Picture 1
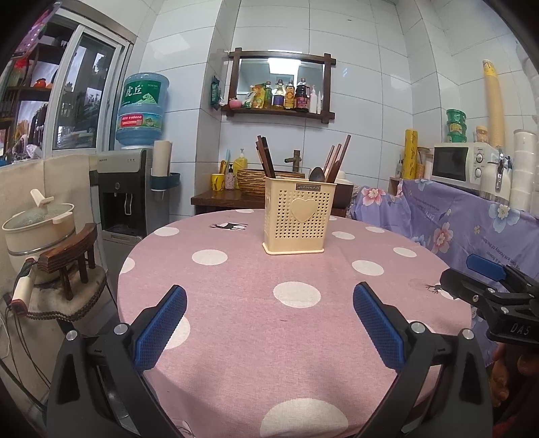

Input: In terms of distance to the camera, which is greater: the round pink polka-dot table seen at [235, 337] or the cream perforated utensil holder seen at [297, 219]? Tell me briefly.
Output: The cream perforated utensil holder.
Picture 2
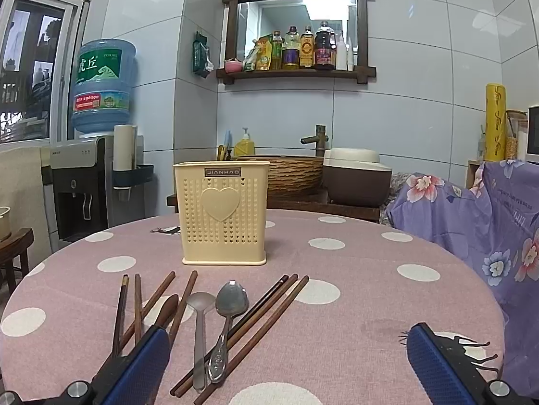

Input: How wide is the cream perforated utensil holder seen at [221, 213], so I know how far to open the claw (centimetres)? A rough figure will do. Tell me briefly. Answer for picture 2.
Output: About 13 cm, judging by the image.
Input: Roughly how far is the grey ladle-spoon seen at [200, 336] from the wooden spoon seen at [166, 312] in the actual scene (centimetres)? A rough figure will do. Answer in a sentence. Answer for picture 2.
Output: It's about 5 cm.
